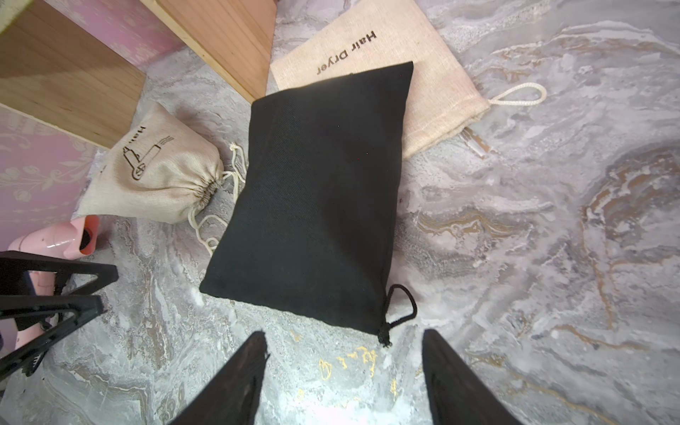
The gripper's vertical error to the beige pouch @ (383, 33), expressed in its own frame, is 13.9 cm up.
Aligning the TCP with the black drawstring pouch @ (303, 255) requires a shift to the left.
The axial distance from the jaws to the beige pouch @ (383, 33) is 30.7 cm.
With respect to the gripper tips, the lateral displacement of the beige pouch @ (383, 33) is 5.3 cm right.
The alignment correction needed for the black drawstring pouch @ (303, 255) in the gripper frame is 3.1 cm left and 2.9 cm down.
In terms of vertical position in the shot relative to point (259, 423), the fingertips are further up.
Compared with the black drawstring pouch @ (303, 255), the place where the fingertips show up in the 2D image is lower.
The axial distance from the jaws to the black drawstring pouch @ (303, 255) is 9.2 cm.
